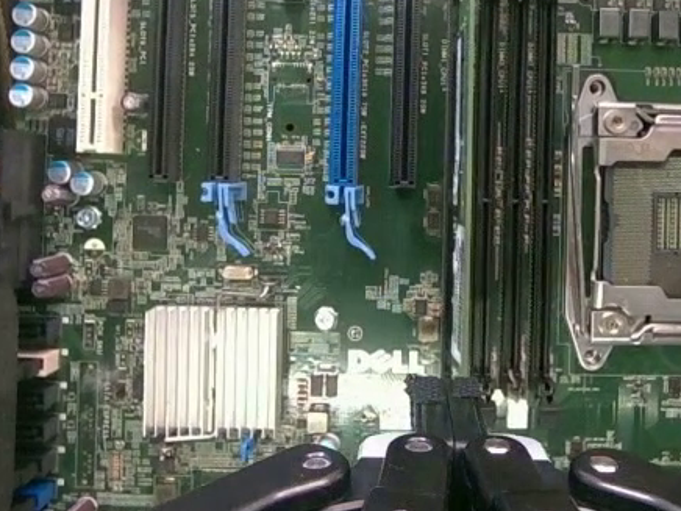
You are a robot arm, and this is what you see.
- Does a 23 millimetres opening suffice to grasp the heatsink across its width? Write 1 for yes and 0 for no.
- 0
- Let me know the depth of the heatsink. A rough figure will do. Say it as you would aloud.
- Two hundred three millimetres
